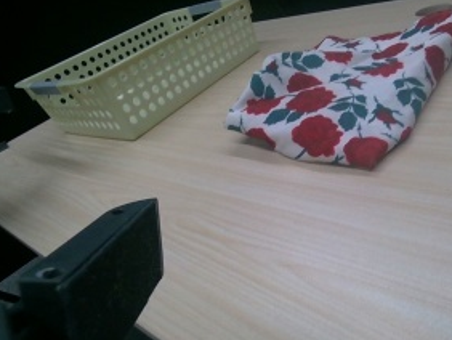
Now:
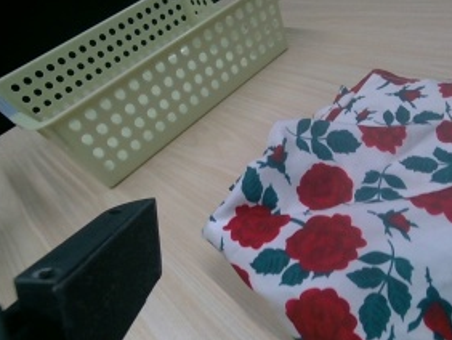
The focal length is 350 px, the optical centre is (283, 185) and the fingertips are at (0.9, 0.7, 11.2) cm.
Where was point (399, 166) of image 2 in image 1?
[350, 70]
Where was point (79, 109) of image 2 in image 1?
[115, 70]
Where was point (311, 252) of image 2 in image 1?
[303, 105]
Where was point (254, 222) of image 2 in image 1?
[261, 103]
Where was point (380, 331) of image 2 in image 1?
[352, 126]
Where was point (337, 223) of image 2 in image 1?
[317, 91]
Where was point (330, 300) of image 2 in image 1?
[320, 120]
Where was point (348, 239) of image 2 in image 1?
[325, 95]
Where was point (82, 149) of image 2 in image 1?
[116, 102]
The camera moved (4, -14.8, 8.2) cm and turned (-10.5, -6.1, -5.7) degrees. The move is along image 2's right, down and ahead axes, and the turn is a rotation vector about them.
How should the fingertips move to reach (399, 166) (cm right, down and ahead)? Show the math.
In image 1: (350, 70)
Lens distortion: small
With the camera's turn undone = (350, 70) rotated by (10.5, 6.1, 5.7) degrees = (413, -1)
Shift in y = -1 − 166 = -167 px
Pixels from centre = -1 − 185 = -186 px
Depth = (focal length × move down − pixels from centre × move ahead) ÷ shift = (350 × (-14.8) − (-186) × 8.2) ÷ (-167) = (-5180 − (-1525.2)) ÷ (-167) = -3654.8 ÷ (-167) = 21.9 cm
Right of the camera = (x − centre x) × depth ÷ focal length = (399 − 283) × 21.9 ÷ 350 = 7.3 cm
Down from the camera = (y − centre y) × depth ÷ focal length = (166 − 185) × 21.9 ÷ 350 = -1.2 cm
From the fingertips = (right, down, depth) − fingertips = (7.3, -1.2, 21.9) − (0.9, 0.7, 11.2) = (6.4, -1.9, 10.7) cm
Would closing now pinch that exact spot? no
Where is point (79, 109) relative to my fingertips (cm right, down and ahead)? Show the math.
In image 1: (115, 70)
Lens distortion: small
With the camera's turn undone = (115, 70) rotated by (10.5, 6.1, 5.7) degrees = (163, -15)
Shift in y = -15 − 109 = -124 px
Pixels from centre = -15 − 185 = -200 px
Depth = (focal length × move down − pixels from centre × move ahead) ÷ shift = (350 × (-14.8) − (-200) × 8.2) ÷ (-124) = (-5180 − (-1640)) ÷ (-124) = -3540 ÷ (-124) = 28.5 cm
Right of the camera ≈ -16.8 cm
Down from the camera ≈ -6.3 cm
From the fingertips = (right, down, depth) − fingertips = (-16.8, -6.3, 28.5) − (0.9, 0.7, 11.2) = (-17.7, -7.0, 17.3) cm
Would closing now pinch that exact spot? no
